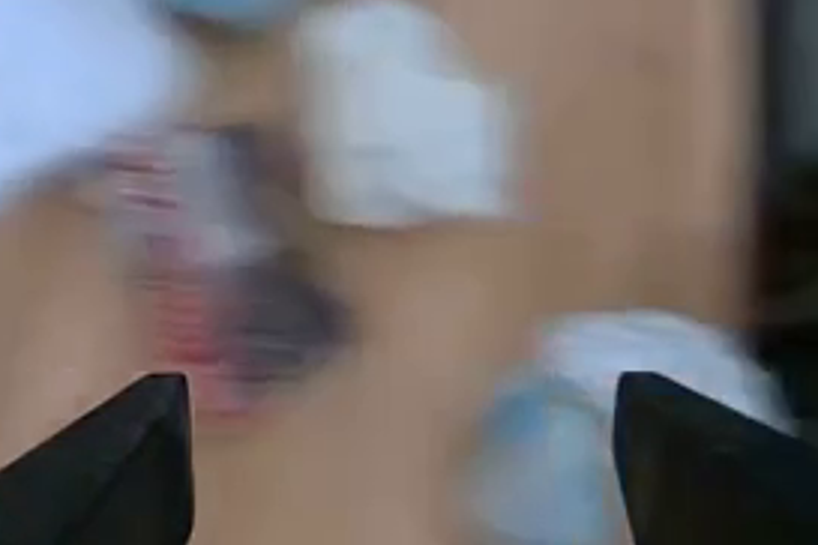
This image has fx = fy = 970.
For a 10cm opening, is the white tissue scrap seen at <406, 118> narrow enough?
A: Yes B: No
A: Yes

